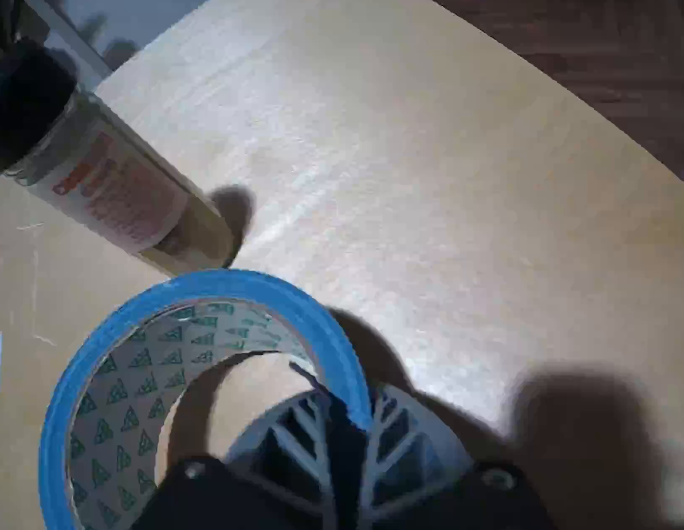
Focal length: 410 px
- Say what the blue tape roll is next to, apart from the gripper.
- The blue tape roll is next to a clear bottle with a black cap.
- Of the table at [396, 123] and point [433, 348], is the latter farther from the camera? Yes or no?
- no
- Which object has the greater depth, point [33, 430] or point [83, 275]?
- point [83, 275]
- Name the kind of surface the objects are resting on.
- A light wooden tabletop
- For my depth test, please say which of point [679, 403] and point [422, 33] is the farther object.
- point [422, 33]
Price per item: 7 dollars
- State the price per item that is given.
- 7 dollars
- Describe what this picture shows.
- A gripper is at a roll of blue tape, with a black-capped clear bottle nearby on a light wooden surface.
